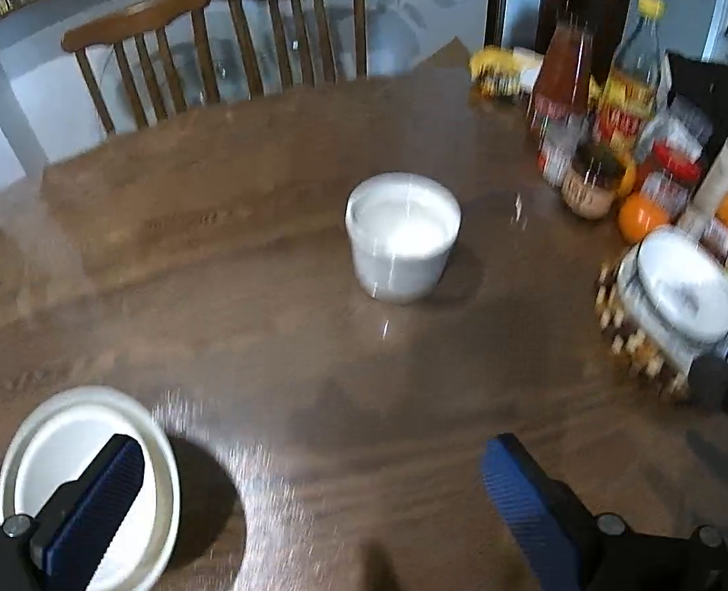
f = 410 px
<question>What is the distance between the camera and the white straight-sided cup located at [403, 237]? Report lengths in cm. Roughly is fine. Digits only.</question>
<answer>34</answer>
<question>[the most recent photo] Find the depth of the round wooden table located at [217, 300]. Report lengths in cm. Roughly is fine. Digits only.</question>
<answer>33</answer>
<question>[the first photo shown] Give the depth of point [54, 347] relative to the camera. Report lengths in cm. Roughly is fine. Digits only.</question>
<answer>30</answer>
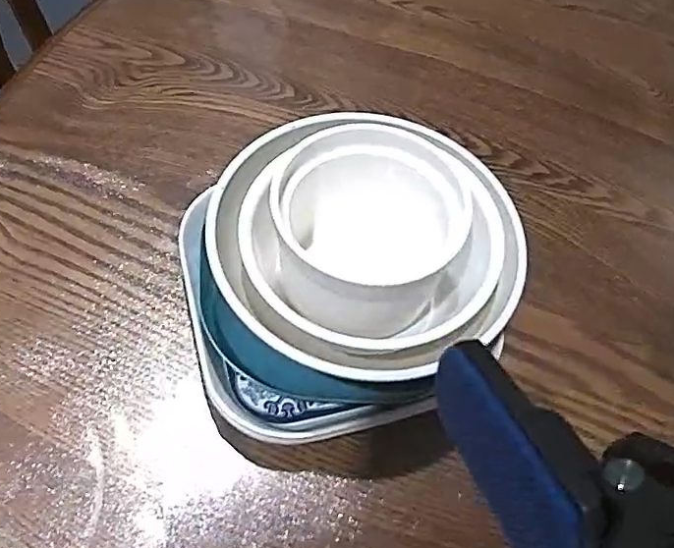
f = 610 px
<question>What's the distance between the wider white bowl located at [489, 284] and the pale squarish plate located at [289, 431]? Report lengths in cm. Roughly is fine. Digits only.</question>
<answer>11</answer>
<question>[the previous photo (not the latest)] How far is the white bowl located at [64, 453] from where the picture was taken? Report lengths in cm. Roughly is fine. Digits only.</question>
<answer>21</answer>
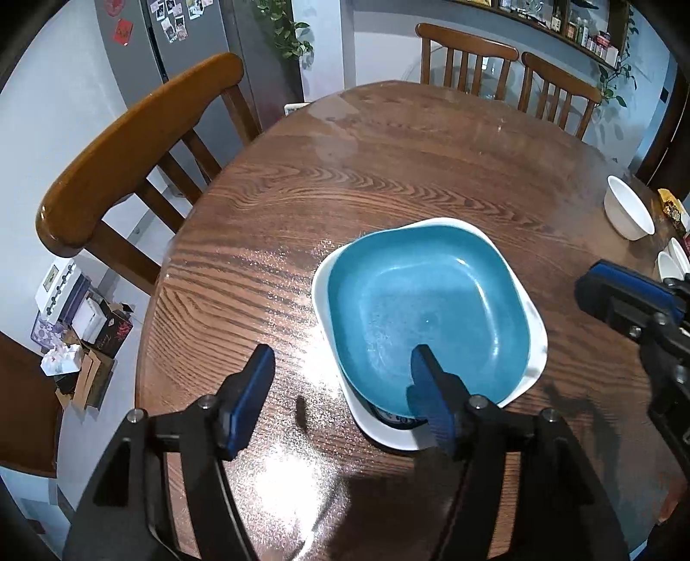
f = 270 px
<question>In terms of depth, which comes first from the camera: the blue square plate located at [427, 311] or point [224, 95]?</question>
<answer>blue square plate located at [427, 311]</answer>
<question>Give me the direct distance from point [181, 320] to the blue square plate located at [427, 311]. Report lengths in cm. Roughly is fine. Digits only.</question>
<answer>20</answer>
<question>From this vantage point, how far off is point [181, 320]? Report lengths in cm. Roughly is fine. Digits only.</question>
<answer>20</answer>
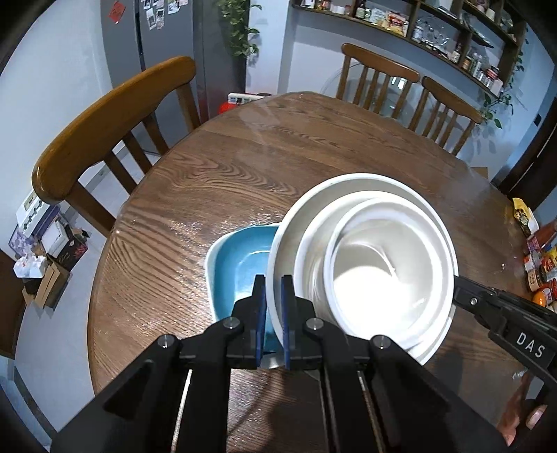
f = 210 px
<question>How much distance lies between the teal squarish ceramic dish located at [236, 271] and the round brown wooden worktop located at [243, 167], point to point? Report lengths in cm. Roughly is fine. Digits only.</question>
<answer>18</answer>
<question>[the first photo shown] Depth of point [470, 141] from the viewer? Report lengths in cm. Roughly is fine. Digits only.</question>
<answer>48</answer>
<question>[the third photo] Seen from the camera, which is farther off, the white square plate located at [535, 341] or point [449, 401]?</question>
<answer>white square plate located at [535, 341]</answer>
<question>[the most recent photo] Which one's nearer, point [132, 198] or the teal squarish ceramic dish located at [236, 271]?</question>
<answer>teal squarish ceramic dish located at [236, 271]</answer>
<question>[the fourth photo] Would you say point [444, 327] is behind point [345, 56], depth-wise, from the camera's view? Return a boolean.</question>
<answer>False</answer>
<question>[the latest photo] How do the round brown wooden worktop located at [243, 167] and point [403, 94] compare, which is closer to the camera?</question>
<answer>round brown wooden worktop located at [243, 167]</answer>
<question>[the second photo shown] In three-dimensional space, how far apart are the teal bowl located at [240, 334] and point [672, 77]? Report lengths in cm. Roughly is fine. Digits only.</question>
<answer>48</answer>
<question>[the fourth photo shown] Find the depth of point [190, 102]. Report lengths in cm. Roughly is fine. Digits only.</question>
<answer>43</answer>
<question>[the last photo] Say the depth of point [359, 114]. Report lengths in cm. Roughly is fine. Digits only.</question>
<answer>49</answer>
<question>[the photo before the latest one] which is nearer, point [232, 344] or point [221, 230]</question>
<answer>point [232, 344]</answer>
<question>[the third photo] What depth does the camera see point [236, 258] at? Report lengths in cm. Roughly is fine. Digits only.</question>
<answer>22</answer>
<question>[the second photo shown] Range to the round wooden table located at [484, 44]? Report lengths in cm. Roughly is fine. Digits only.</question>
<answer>47</answer>
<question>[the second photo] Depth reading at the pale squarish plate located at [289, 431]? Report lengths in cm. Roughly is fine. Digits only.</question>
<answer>26</answer>
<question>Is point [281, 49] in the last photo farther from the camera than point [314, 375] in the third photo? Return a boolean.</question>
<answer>True</answer>
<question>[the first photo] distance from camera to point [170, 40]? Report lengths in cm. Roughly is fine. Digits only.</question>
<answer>101</answer>
